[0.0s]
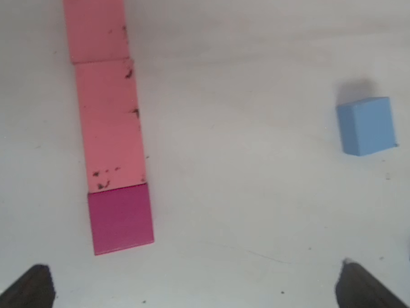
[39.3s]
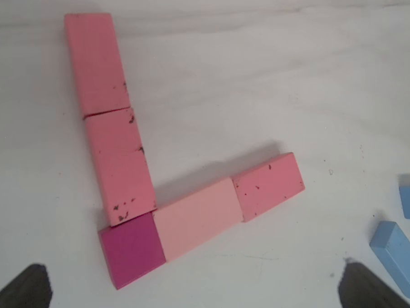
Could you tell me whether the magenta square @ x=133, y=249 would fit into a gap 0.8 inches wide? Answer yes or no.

no

